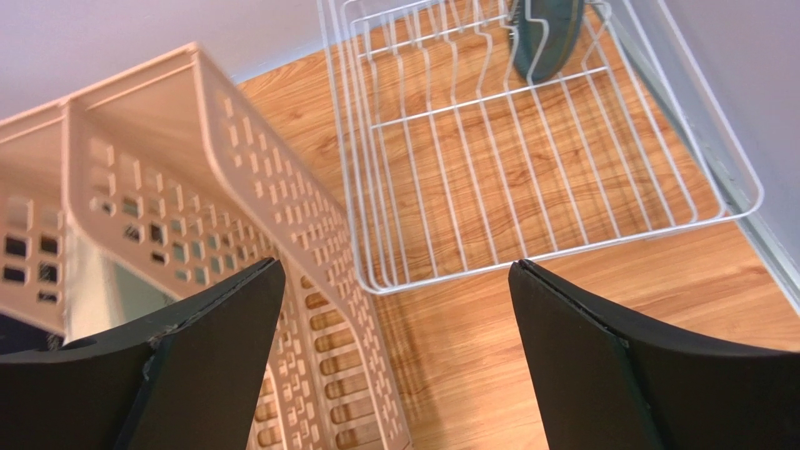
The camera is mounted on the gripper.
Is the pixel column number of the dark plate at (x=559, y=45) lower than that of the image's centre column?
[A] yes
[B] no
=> B
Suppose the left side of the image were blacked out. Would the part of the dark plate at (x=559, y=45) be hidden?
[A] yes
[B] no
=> B
